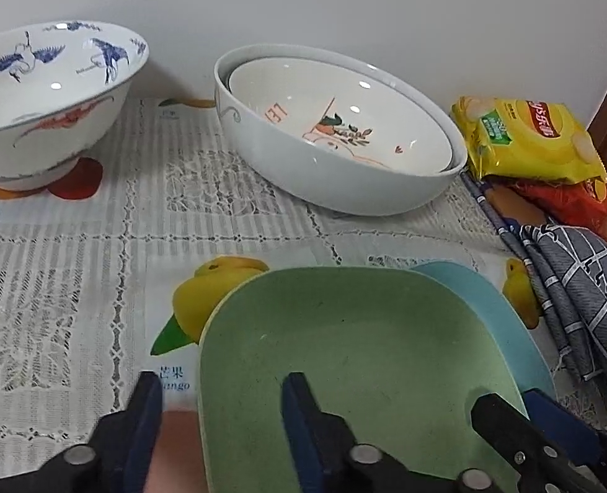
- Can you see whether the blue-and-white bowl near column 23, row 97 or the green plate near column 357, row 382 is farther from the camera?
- The blue-and-white bowl is farther.
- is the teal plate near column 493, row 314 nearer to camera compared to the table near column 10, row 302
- No.
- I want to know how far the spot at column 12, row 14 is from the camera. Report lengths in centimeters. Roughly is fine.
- Maybe 21 cm.
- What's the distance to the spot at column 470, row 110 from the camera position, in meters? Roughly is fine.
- It's about 0.37 m away.
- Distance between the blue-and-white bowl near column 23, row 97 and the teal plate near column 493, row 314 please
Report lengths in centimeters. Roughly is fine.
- The distance is about 39 cm.
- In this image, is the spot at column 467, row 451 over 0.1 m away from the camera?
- Yes.
